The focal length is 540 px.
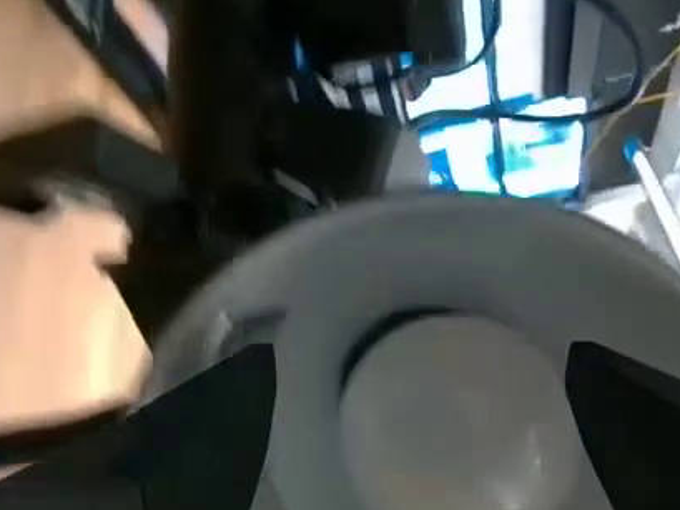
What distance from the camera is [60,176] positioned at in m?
0.140

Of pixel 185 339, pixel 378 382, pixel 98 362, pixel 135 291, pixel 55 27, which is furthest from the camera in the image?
pixel 55 27

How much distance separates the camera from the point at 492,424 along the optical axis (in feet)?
0.456

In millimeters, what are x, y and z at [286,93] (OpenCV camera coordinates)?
(-21, -66, 226)

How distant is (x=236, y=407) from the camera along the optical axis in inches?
3.30

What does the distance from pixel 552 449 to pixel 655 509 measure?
2.55 inches

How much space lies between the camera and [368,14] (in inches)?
8.39

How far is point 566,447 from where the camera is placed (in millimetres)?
136

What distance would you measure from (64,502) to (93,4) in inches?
24.77

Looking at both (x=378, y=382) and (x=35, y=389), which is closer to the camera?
(x=378, y=382)

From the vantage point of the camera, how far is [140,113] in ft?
2.172

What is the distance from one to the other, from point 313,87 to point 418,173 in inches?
2.40

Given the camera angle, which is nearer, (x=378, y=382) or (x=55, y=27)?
(x=378, y=382)

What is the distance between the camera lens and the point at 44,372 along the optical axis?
41.8cm

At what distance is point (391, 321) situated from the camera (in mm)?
145

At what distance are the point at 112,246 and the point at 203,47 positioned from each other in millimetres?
367

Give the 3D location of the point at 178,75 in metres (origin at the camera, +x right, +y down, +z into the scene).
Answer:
(-0.064, -0.072, 0.223)
